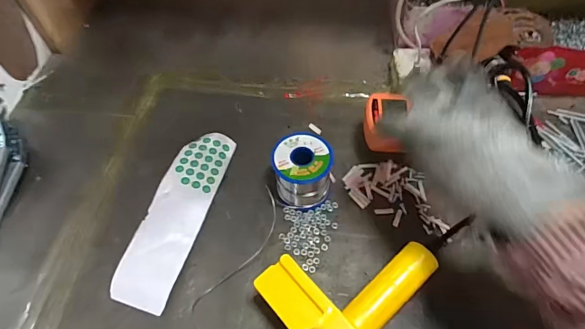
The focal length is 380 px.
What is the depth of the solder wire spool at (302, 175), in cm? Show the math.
Edge pixels: (302, 131), (302, 209)
Real size ≈ 8.8 cm
Apparent size = 209 − 131 = 78 px
Depth = focal length × real size ÷ apparent size = 380 × 8.8 ÷ 78 = 42.9 cm
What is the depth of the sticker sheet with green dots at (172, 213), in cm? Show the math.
Edge pixels: (212, 132), (132, 307)
Real size ≈ 21.9 cm
Apparent size = √((212 − 132)² + (307 − 132)²) = 192 px
Depth = focal length × real size ÷ apparent size = 380 × 21.9 ÷ 192 = 43.3 cm
